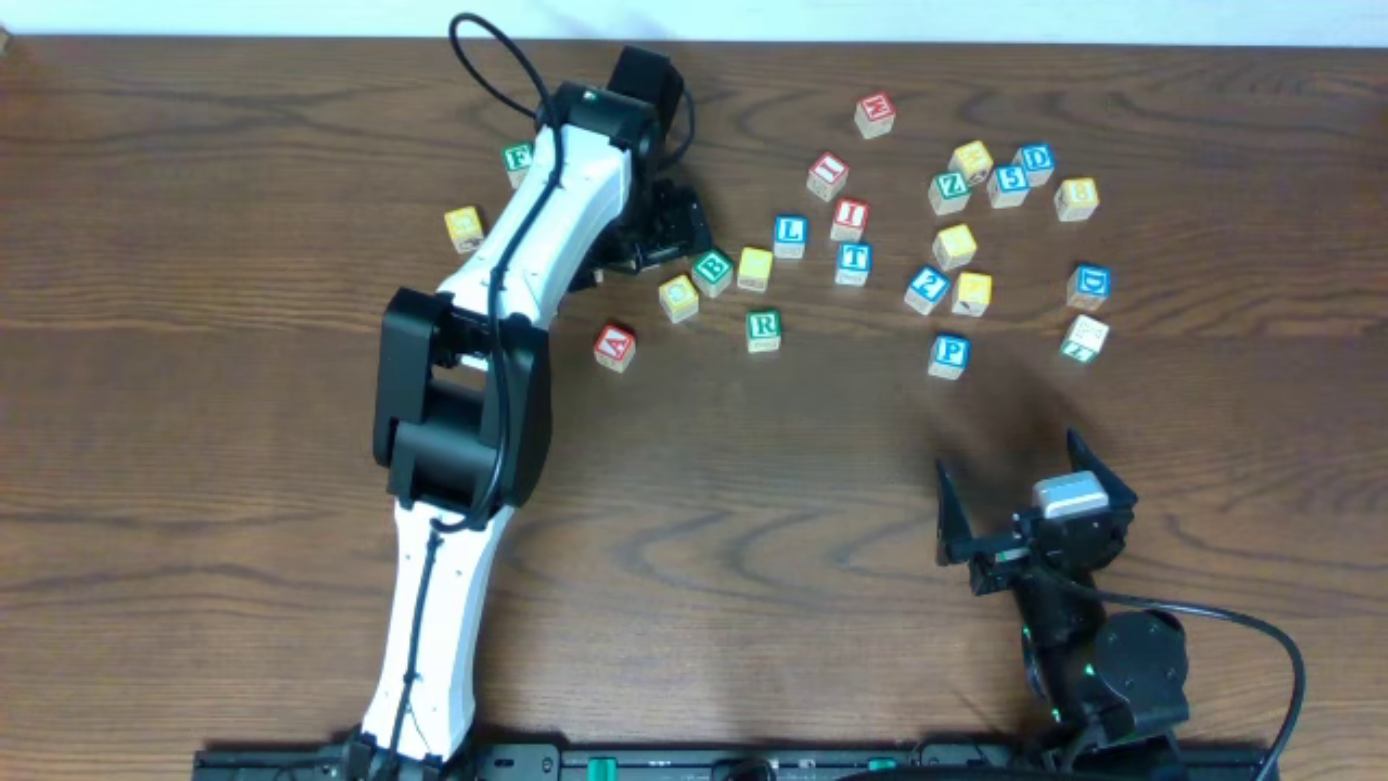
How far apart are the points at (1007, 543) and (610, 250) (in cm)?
40.4
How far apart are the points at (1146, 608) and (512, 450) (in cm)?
39.8
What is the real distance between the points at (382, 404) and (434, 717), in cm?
22.2
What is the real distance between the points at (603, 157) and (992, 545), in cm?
38.1
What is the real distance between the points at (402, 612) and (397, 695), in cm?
6.2
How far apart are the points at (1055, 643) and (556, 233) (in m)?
0.439
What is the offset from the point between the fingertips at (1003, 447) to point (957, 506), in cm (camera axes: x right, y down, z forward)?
-4.6, 4.1, -4.0
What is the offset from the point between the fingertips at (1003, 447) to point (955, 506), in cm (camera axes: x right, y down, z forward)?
-4.7, 4.1, -4.0
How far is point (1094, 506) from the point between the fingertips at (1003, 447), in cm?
7.8
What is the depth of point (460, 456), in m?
0.583
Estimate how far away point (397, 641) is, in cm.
64.0
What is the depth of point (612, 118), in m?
0.680
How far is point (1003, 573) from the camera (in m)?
0.707
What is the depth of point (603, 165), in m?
0.654
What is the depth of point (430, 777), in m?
0.662
